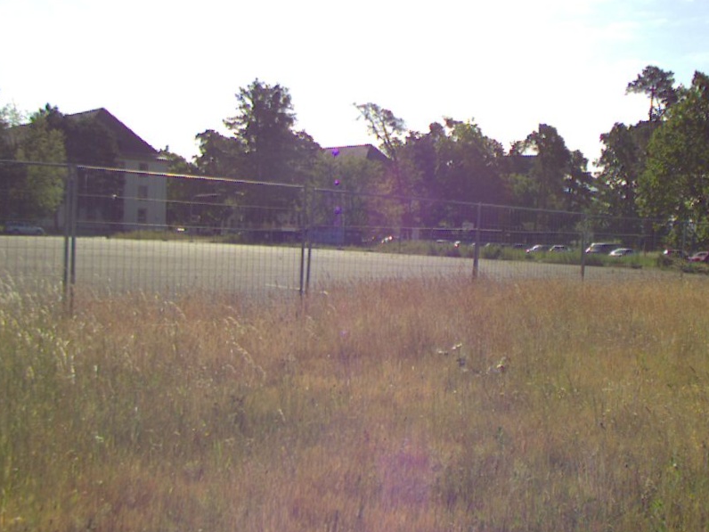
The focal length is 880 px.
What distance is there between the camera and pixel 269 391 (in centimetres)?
641

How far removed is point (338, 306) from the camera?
360 inches

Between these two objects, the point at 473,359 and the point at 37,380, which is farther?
the point at 473,359

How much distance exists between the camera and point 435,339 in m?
9.24

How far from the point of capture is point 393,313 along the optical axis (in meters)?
9.32

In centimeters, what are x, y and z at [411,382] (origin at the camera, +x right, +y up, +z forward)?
(43, -86, 680)

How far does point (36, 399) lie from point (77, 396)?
22cm

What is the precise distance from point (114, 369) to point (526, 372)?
3.12 metres

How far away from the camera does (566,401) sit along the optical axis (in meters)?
6.32

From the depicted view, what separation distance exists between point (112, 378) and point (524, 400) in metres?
2.93

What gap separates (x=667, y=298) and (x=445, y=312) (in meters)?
2.72

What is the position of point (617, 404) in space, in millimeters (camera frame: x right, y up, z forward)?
(1869, -942, 6319)

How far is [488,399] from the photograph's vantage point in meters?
6.45

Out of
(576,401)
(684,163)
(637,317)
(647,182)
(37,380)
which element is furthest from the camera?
(647,182)

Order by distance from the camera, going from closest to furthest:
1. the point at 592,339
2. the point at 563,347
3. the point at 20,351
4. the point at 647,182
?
the point at 20,351
the point at 563,347
the point at 592,339
the point at 647,182

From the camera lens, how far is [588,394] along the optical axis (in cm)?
656

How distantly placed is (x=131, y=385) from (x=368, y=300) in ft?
17.2

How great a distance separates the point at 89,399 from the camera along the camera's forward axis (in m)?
5.25

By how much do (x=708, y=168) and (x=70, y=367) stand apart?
2161 inches

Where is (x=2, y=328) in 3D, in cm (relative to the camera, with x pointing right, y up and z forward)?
(-226, -38, 563)

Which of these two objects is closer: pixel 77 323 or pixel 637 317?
pixel 77 323

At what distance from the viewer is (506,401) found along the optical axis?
21.6 feet

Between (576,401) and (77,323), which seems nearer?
(576,401)
